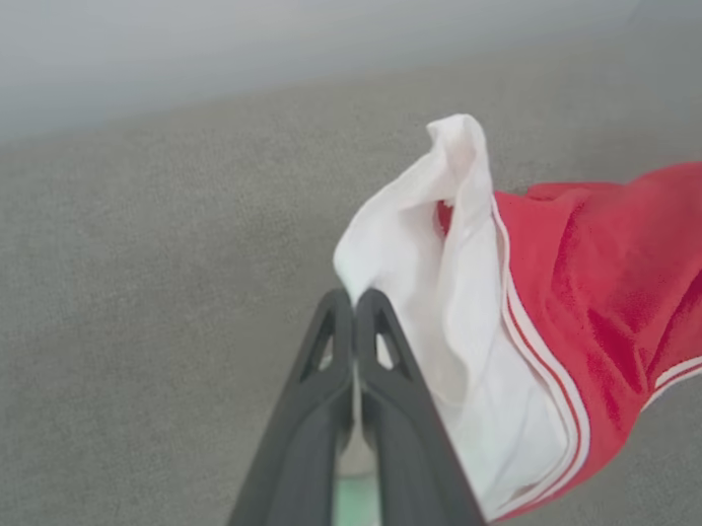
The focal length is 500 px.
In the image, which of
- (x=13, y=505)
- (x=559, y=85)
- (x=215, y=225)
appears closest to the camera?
(x=13, y=505)

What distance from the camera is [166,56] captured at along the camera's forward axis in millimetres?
458

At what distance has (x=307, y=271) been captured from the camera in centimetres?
34.3

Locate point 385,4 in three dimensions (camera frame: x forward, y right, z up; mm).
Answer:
(505, 38, 278)

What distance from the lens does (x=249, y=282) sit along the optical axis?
0.338 metres

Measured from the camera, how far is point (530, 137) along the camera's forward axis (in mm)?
411

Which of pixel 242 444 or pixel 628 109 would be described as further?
pixel 628 109

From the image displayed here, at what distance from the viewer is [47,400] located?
0.303 metres

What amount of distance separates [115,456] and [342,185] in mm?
229

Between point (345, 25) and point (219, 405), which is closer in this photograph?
point (219, 405)

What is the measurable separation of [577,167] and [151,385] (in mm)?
358

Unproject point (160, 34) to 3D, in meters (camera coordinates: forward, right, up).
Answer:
(0.436, -0.174, 0.209)

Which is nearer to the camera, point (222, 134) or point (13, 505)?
point (13, 505)

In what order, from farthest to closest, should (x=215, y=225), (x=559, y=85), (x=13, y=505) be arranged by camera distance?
(x=559, y=85) → (x=215, y=225) → (x=13, y=505)

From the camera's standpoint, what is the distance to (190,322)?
326 millimetres

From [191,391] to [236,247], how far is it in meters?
0.099

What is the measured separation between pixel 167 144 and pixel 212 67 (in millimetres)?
151

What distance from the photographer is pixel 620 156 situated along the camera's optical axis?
410mm

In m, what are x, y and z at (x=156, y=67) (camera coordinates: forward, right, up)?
(0.467, -0.188, 0.190)

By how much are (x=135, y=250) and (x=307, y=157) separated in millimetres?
144

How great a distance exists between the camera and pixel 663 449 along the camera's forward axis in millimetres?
324

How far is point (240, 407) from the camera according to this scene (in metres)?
0.307

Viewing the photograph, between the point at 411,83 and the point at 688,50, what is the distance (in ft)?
1.057
